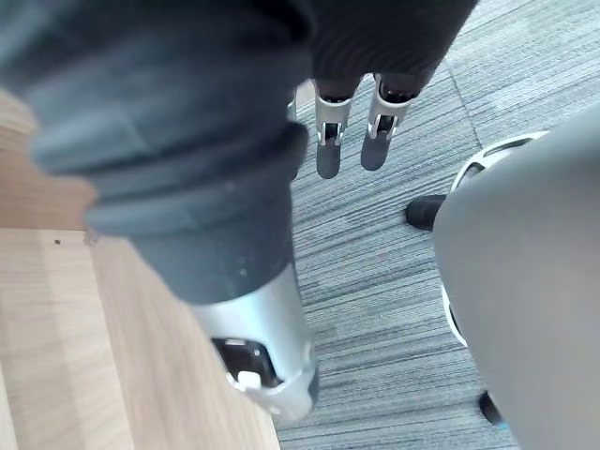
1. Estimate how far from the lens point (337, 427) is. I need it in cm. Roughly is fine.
60 cm
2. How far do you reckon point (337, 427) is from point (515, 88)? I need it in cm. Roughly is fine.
74 cm
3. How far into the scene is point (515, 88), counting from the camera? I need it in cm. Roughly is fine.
50 cm
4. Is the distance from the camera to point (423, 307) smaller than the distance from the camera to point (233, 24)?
No
